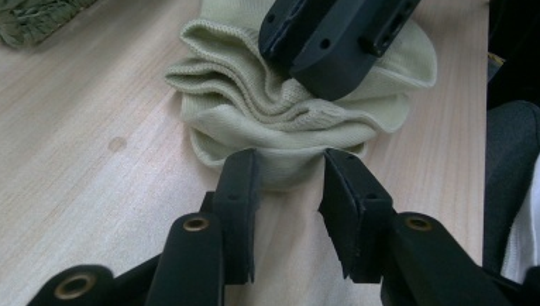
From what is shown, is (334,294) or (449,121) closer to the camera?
(334,294)

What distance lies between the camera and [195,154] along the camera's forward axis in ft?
0.367

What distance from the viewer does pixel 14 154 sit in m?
0.097

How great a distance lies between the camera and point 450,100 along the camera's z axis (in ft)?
0.565

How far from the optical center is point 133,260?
0.093 metres

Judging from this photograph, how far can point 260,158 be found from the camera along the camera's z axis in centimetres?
9.5

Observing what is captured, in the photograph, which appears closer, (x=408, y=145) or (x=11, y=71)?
(x=11, y=71)

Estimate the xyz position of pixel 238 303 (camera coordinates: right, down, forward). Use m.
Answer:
(-0.010, 0.048, 0.096)

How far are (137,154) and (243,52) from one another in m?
0.052

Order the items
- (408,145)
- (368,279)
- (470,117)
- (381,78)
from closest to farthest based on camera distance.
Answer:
(368,279), (381,78), (408,145), (470,117)

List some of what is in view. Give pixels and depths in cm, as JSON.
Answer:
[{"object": "folds", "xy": [244, 92], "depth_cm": 9.4}]

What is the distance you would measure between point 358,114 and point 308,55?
0.100 ft

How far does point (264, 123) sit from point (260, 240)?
0.042m

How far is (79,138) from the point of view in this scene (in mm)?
105

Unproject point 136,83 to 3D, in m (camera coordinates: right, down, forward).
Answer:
(-0.054, -0.028, 0.121)

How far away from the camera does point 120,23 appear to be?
133 mm

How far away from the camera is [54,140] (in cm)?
10.3

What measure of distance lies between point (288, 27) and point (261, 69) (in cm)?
1.8
